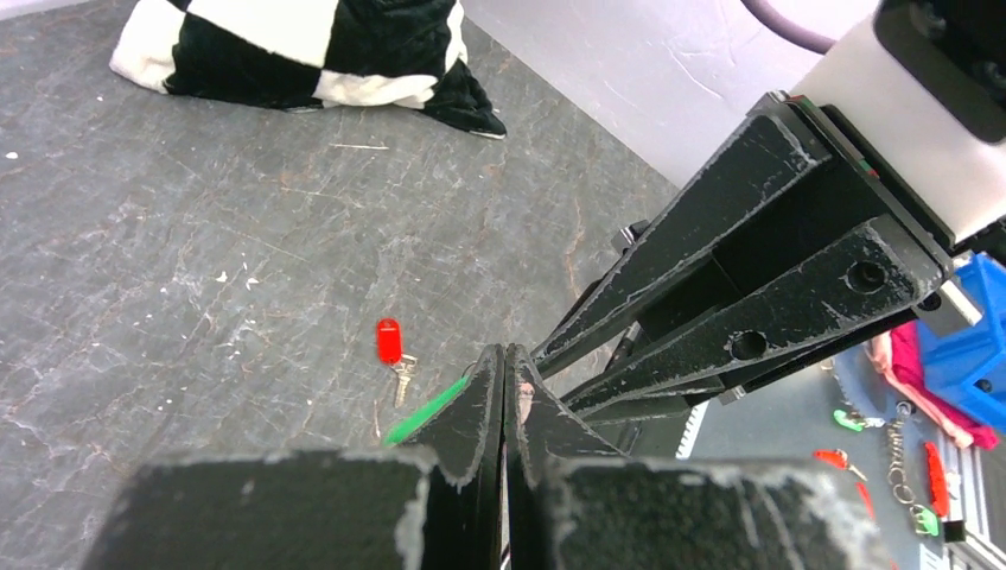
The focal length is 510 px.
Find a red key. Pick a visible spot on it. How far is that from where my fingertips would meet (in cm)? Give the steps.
Where the fingertips would meet: at (504, 351), depth ≈ 14.9 cm
Red key: at (389, 331), depth ≈ 49.9 cm
Ahead = object depth − fingertip depth = 49.9 − 14.9 = 35.0 cm
Right of the fingertips ≈ -11.6 cm
Down from the fingertips ≈ 2.5 cm
Distance = √(ahead² + right² + down²) = √(35.0² + (-11.6)² + 2.5²) = 37.0 cm
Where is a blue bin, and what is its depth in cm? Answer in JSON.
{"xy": [966, 355], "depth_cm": 74.7}
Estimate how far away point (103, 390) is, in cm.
38.4
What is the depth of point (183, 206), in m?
0.482
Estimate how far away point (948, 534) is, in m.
0.671
